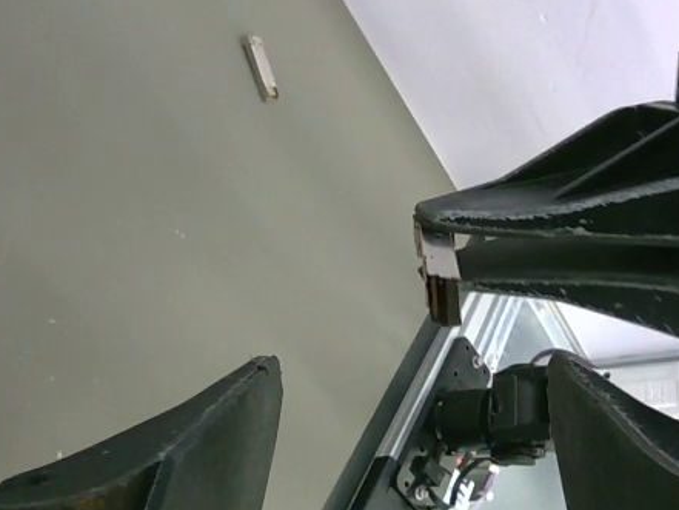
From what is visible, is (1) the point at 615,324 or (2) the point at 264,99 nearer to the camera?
(2) the point at 264,99

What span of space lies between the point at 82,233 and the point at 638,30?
54.1 cm

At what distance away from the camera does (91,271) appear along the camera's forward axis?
16.08 inches

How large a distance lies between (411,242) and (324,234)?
134mm

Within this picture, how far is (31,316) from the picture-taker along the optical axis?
14.85 inches

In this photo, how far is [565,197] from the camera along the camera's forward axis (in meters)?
0.162

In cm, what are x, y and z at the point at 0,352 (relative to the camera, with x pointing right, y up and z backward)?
(-19.2, -5.6, -36.2)

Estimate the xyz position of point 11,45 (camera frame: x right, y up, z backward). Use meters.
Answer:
(-0.203, 0.130, -0.407)

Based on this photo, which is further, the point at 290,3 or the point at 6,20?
the point at 290,3

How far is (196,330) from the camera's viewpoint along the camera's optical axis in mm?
451

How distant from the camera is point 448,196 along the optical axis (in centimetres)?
17.9

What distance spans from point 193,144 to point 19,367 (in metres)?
0.206

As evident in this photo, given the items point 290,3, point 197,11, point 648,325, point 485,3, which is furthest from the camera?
point 485,3

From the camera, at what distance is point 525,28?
2.110ft

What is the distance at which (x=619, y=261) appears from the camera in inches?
6.08

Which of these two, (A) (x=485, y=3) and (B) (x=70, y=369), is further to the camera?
(A) (x=485, y=3)

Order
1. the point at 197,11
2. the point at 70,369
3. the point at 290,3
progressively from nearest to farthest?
the point at 70,369, the point at 197,11, the point at 290,3

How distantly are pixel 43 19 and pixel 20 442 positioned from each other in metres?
0.270

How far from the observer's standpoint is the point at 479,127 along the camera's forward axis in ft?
2.437

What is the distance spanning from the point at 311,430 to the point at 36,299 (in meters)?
0.235

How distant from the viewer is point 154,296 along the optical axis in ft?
1.428

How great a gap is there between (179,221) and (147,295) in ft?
0.206

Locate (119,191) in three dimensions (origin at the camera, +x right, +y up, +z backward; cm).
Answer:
(-15.0, 4.3, -43.5)
